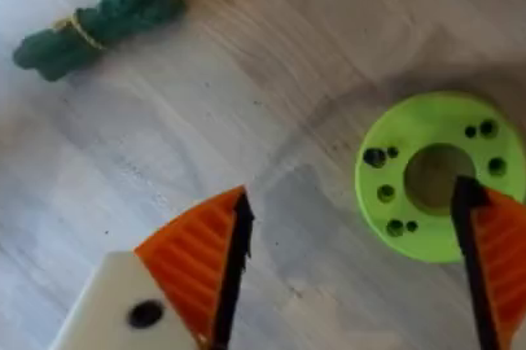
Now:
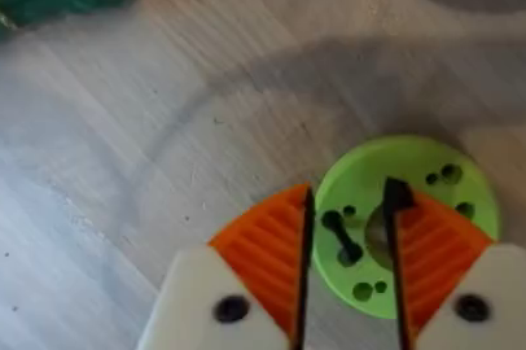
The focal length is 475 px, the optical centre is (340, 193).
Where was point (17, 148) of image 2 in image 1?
[109, 144]
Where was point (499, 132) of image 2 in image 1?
[502, 78]
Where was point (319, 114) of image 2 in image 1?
[339, 84]
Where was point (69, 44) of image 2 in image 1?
[139, 56]
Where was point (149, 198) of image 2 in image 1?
[209, 173]
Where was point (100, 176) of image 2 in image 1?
[171, 159]
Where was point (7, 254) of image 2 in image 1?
[107, 231]
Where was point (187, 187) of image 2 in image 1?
[238, 160]
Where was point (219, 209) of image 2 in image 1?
[265, 176]
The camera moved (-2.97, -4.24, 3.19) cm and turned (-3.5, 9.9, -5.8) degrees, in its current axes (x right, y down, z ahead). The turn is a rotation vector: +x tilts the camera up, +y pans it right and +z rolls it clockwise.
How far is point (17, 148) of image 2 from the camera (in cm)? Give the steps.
Same point in image 1: (109, 144)
Lens distortion: small
With the camera's turn undone = (109, 144) rotated by (3.5, -9.9, 5.8) degrees = (3, 77)
Shift in y = 77 − 148 = -71 px
Pixels from centre = 77 − 193 = -116 px
Depth = (focal length × move down − pixels from centre × move ahead) ÷ shift = (475 × (-4.24) − (-116) × 3.19) ÷ (-71) = (-2014 − (-370.04)) ÷ (-71) = -1643.96 ÷ (-71) = 23.2 cm
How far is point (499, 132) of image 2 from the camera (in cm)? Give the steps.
Same point in image 1: (502, 78)
Lens distortion: small
With the camera's turn undone = (502, 78) rotated by (3.5, -9.9, 5.8) degrees = (428, 65)
Shift in x = 428 − 499 = -71 px
Pixels from centre = 428 − 340 = 88 px
Depth = (focal length × move right − pixels from centre × move ahead) ÷ shift = (475 × (-2.97) − 88 × 3.19) ÷ (-71) = (-1410.75 − 280.72) ÷ (-71) = -1691.47 ÷ (-71) = 23.8 cm
